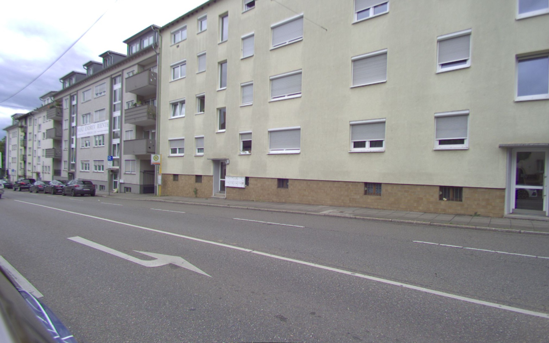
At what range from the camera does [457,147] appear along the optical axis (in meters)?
10.5

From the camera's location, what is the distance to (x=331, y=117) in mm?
13730

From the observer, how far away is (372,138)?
41.6 ft

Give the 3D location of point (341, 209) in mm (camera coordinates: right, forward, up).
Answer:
(3132, 12529, -1673)

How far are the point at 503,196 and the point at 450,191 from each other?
62.0 inches

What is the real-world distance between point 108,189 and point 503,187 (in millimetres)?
31949

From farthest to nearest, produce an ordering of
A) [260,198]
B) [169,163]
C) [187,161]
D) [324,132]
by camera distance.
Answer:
1. [169,163]
2. [187,161]
3. [260,198]
4. [324,132]

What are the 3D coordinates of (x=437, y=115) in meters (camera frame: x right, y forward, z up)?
(6.43, 10.95, 2.08)

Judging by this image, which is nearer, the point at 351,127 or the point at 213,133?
the point at 351,127

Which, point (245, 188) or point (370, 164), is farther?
point (245, 188)

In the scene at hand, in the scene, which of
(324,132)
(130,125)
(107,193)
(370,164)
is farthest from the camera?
(107,193)

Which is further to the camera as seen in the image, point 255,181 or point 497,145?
point 255,181

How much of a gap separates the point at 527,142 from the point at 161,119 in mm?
22591

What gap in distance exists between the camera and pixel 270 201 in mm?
16082

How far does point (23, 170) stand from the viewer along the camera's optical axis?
52.5 metres

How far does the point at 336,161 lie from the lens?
13.5m

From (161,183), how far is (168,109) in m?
5.87

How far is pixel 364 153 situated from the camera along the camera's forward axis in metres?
12.7

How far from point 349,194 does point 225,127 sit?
30.3ft

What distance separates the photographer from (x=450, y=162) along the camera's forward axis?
10.7 metres

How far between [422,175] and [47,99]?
56468mm

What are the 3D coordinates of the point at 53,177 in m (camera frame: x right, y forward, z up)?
(-31.98, 42.13, -1.02)

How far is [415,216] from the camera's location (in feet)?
33.3
